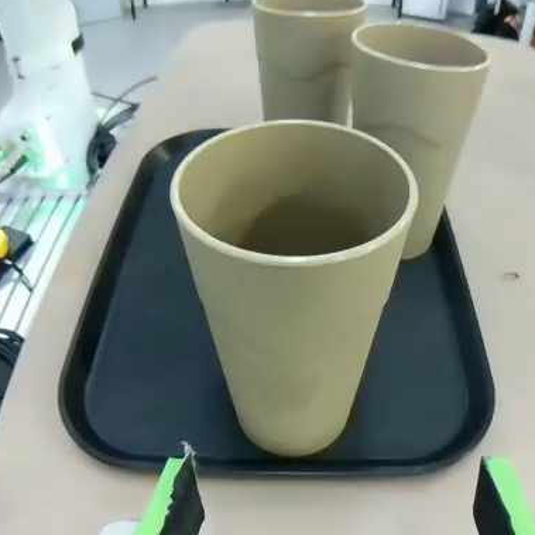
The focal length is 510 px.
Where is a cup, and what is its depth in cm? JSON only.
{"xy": [292, 211], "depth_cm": 23.0}
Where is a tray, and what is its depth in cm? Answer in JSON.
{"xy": [143, 386], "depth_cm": 29.8}
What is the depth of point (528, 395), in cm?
31.1
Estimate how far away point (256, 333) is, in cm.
17.9
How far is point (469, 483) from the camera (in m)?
0.272
